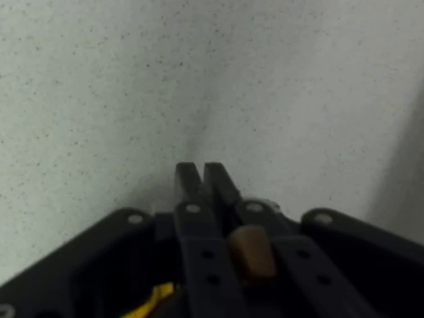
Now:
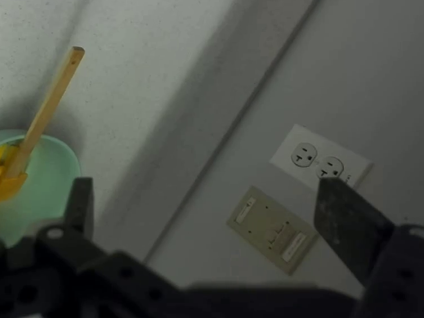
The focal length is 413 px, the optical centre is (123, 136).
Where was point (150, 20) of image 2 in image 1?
[325, 71]
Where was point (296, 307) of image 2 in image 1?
on the gripper
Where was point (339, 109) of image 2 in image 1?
out of view
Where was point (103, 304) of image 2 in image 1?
on the gripper
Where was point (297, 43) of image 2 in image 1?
out of view
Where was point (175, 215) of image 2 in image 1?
out of view
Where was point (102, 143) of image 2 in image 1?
hidden
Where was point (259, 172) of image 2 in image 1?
out of view
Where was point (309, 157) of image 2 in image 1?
out of view
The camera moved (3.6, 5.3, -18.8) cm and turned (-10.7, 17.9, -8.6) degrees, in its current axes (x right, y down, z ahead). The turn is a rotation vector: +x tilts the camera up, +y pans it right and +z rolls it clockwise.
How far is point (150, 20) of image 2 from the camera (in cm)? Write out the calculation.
Match in image 1: (325, 71)
Lens distortion: small
Corrected for the turn = (325, 71) rotated by (10.7, -17.9, 8.6) degrees = (199, 19)
Disparity in x = 199 − 150 = 49 px
Pixels from centre = 199 − 123 = 76 px
Depth = (focal length × move right − pixels from centre × move ahead) / disparity = (413 × 3.6 − 76 × (-18.8)) / 49 = (1486.8 − (-1428.8)) / 49 = 2915.6 / 49 = 59.5 cm
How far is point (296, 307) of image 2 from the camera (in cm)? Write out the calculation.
Match in image 1: it moves with the camera, so can't triangulate
Depth ≈ 9.0 cm
